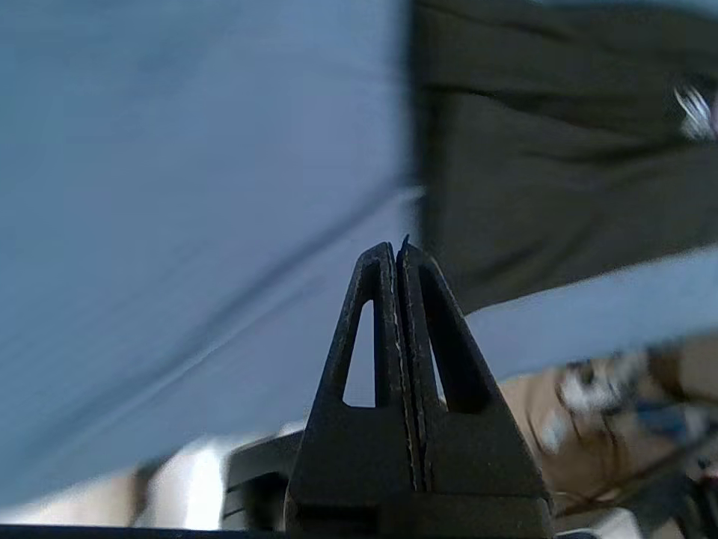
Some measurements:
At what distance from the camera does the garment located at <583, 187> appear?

0.378 m

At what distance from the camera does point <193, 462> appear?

0.271 m

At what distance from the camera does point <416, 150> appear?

0.307 m

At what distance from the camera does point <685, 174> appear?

0.436 m

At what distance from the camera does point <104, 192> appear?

0.227 m

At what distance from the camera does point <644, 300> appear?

0.454 m

